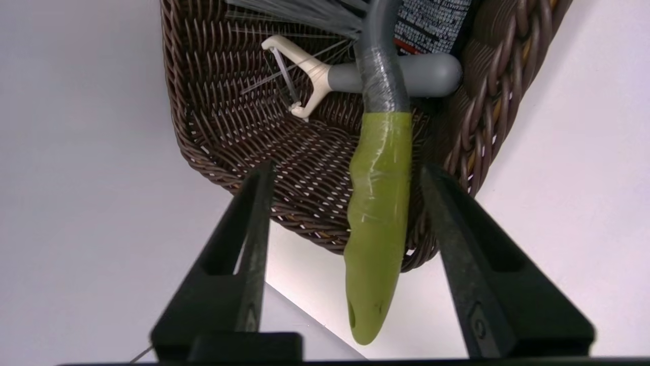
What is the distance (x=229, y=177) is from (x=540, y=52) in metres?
0.180

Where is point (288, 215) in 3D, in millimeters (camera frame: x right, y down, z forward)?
(-21, 22, 202)

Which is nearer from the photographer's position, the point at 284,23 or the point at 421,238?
the point at 421,238

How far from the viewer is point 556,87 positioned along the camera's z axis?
19.0cm

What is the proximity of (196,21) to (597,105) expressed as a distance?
247 millimetres

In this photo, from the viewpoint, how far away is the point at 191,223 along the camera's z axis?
343 millimetres

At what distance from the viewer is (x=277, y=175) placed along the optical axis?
0.227 metres

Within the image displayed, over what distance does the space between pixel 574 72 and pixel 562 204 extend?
8.2 cm

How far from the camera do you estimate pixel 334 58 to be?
248 mm

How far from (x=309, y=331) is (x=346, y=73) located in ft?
1.032

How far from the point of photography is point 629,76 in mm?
171

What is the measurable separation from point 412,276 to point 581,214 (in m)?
0.144

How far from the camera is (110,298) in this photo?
30.4 centimetres

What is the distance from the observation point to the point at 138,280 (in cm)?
31.9

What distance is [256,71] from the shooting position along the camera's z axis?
10.16 inches

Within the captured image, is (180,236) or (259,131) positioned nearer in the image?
(259,131)

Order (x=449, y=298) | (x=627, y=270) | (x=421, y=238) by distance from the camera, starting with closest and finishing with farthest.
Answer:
(x=421, y=238) < (x=627, y=270) < (x=449, y=298)

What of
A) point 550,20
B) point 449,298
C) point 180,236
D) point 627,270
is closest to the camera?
point 550,20

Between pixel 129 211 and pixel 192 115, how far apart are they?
0.387ft

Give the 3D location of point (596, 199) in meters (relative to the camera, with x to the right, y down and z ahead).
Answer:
(0.169, 0.012, 0.199)

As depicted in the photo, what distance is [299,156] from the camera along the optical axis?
244mm

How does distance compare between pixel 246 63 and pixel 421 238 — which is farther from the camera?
pixel 246 63

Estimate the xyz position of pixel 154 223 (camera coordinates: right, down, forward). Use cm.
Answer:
(-15.8, 4.1, 30.8)
